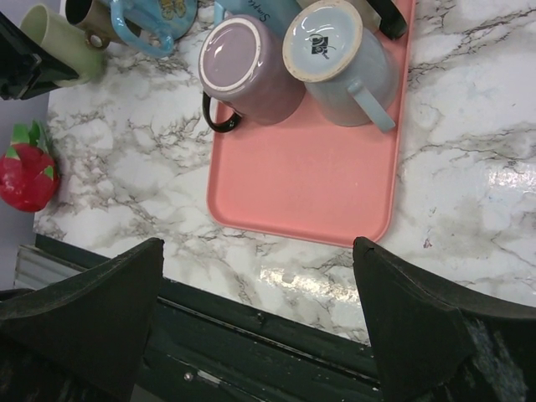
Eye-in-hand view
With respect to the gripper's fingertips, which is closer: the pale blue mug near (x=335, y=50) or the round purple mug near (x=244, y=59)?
the pale blue mug
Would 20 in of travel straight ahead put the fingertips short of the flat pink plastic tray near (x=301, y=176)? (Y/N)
N
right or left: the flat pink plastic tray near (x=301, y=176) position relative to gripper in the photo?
right
